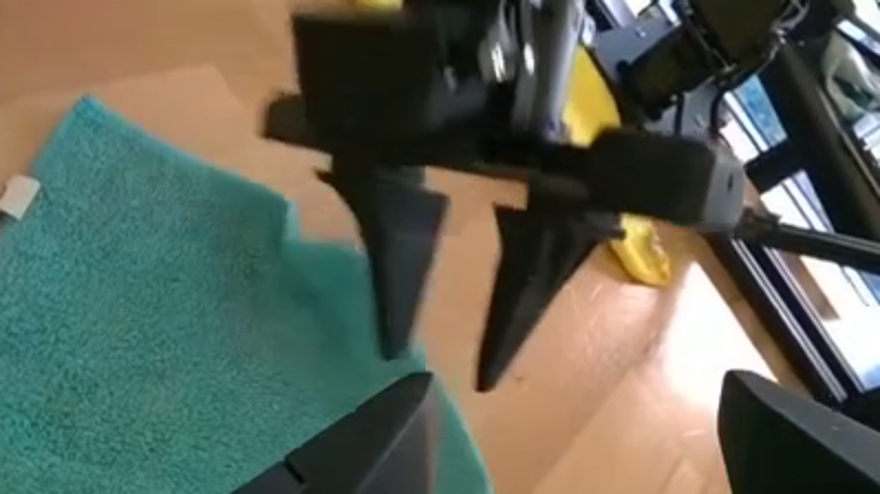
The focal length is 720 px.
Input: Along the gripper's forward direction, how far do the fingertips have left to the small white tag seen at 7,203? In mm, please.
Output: 170
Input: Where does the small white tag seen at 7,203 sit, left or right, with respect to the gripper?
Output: left
